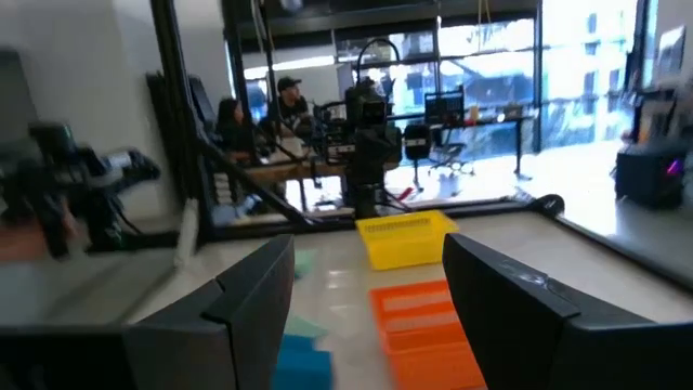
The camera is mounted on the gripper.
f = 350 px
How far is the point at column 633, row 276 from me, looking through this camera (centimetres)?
46.6 centimetres
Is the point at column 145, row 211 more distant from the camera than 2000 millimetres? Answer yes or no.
Yes
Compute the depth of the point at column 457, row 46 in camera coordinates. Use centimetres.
412.0 centimetres
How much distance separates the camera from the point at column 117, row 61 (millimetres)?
3094 millimetres
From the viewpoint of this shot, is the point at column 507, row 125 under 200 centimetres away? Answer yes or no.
No
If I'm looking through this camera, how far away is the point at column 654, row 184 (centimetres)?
281.8 centimetres
